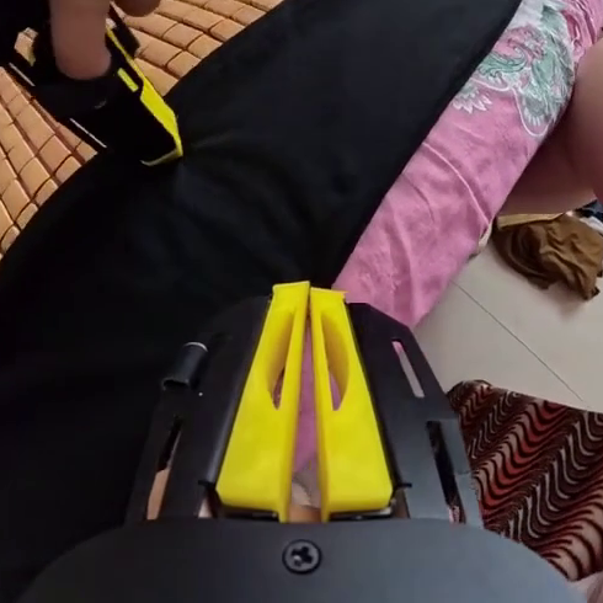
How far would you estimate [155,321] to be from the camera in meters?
0.207

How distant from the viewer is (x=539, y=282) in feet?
2.433

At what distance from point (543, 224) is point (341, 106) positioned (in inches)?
28.74

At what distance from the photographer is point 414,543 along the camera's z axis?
0.158ft

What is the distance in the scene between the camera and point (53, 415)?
201 mm

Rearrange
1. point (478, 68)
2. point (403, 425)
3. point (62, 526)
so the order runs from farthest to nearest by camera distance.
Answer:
point (478, 68) → point (62, 526) → point (403, 425)

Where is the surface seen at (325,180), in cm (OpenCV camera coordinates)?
(1.5, -7.7, 21.1)

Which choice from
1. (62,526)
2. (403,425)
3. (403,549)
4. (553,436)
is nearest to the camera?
(403,549)

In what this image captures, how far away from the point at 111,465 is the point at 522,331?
856 mm

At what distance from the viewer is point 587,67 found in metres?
0.245

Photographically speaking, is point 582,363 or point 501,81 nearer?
point 501,81

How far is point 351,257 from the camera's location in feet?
0.699

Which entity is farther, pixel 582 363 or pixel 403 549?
pixel 582 363

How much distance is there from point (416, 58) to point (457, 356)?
679 mm

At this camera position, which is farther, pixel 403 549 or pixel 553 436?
pixel 553 436

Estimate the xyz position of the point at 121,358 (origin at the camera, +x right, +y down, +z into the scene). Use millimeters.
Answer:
(-115, 37, 204)

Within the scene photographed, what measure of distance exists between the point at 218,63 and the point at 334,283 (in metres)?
0.197

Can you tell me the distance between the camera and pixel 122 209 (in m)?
0.215

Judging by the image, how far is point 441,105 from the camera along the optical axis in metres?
0.216

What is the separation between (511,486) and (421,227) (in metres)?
0.325

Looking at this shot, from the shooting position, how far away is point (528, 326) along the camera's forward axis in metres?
0.737

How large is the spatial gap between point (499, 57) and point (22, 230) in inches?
16.61

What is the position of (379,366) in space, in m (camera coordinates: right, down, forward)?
(0.021, 0.017, 0.089)
